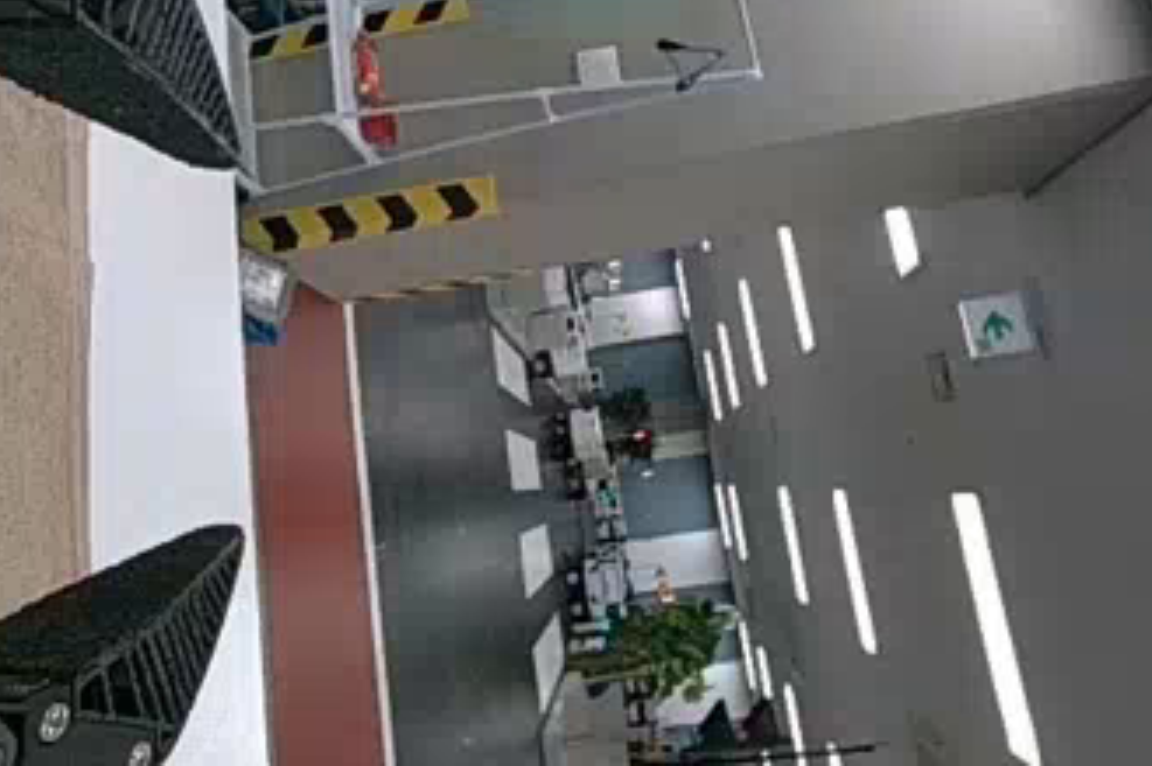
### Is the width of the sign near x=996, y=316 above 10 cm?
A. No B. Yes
B

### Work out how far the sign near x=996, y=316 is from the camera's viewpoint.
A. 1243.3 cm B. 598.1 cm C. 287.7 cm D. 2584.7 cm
C

